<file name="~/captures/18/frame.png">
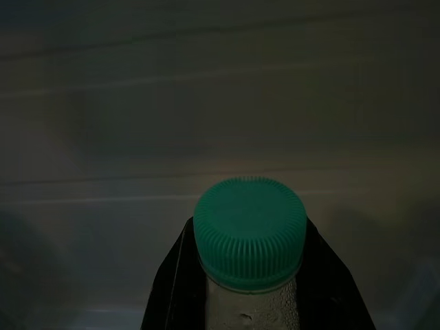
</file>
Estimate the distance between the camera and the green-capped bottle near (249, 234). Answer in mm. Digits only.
64

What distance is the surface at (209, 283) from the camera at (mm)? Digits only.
70

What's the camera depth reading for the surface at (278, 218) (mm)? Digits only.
68

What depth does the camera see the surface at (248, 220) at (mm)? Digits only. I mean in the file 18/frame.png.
68

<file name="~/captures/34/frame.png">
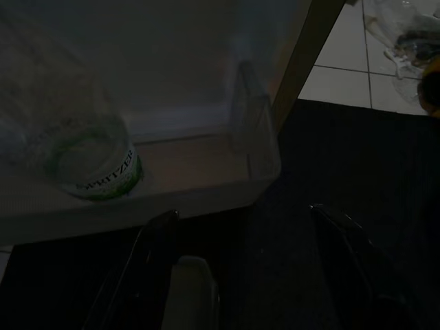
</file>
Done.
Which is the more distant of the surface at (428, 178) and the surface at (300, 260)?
surface at (428, 178)

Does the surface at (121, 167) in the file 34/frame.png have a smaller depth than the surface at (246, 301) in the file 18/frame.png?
No.

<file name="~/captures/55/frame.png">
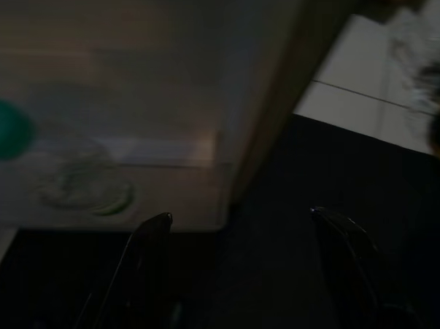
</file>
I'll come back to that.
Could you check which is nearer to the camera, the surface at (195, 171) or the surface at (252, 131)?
surface at (252, 131)

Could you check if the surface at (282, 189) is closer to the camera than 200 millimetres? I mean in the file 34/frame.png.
No.

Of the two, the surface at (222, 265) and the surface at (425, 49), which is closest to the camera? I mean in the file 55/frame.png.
surface at (222, 265)

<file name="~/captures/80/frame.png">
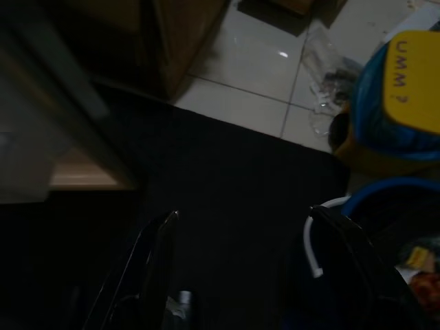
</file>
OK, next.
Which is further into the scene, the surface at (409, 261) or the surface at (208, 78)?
surface at (208, 78)

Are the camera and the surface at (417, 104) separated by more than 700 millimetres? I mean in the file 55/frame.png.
No.

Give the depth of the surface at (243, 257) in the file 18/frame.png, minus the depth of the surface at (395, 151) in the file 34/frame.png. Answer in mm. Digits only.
-381

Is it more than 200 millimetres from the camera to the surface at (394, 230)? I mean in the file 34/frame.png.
Yes.

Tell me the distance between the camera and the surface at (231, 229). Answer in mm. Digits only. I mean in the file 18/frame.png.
66

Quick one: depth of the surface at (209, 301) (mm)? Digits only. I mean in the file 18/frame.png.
71

